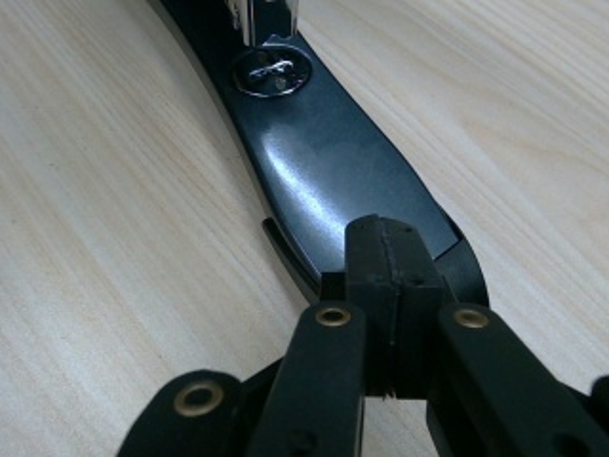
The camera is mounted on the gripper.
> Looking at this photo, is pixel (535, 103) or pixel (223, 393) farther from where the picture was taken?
pixel (535, 103)
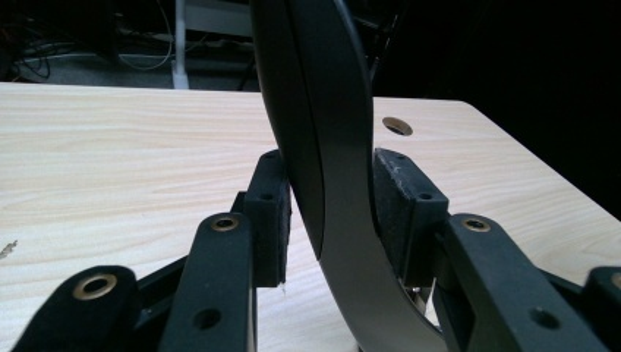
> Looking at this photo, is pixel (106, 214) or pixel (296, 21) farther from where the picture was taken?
pixel (106, 214)
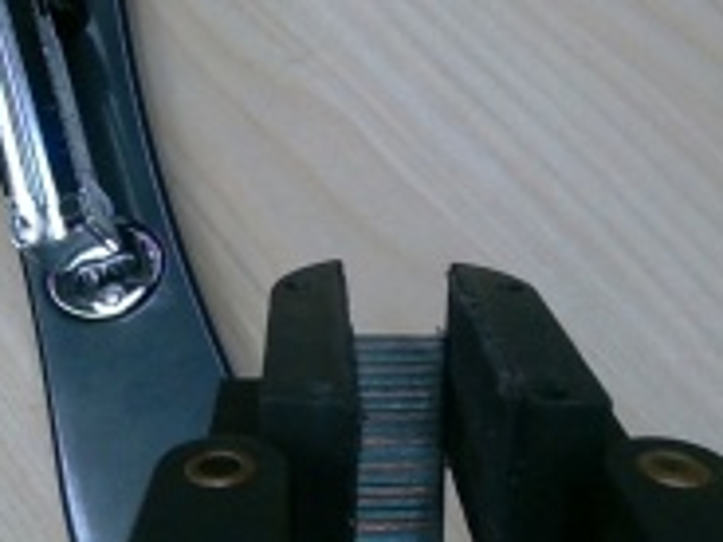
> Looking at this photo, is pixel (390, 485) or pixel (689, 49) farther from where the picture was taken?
pixel (689, 49)
